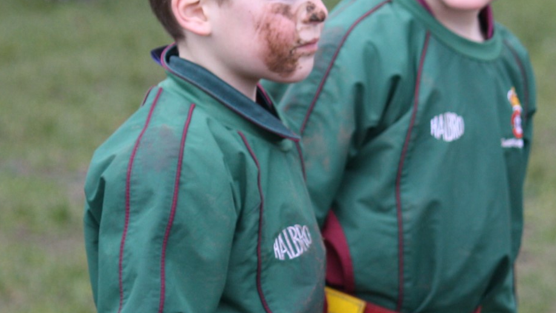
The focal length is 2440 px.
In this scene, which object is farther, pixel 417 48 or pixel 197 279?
pixel 417 48

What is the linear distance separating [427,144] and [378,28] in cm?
22

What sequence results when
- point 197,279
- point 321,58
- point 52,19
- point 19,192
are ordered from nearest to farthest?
point 197,279 → point 321,58 → point 19,192 → point 52,19

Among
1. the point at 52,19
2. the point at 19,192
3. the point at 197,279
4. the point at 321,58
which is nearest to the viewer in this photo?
the point at 197,279

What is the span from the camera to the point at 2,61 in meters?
11.9

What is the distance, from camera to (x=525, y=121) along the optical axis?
4.54m

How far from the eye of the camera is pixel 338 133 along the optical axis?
3.99 m

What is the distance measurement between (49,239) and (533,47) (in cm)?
538

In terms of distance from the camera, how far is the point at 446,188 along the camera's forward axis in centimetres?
410

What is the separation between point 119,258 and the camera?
120 inches

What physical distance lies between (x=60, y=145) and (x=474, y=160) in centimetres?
595

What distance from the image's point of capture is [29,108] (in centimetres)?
1066

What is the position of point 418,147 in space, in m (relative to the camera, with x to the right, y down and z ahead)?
(0.24, -0.01, 4.09)

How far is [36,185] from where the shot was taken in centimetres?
916

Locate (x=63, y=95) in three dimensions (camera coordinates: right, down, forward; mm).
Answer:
(-975, -277, 11116)

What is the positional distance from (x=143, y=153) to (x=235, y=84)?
0.35 metres

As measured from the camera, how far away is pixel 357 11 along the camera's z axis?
4233mm

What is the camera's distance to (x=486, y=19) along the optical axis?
14.8 feet

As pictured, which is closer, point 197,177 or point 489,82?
point 197,177

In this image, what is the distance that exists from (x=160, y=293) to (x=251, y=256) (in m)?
0.25

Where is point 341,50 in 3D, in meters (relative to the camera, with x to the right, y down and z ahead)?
(0.11, -0.18, 4.09)

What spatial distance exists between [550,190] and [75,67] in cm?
303

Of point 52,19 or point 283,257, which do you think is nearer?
point 283,257
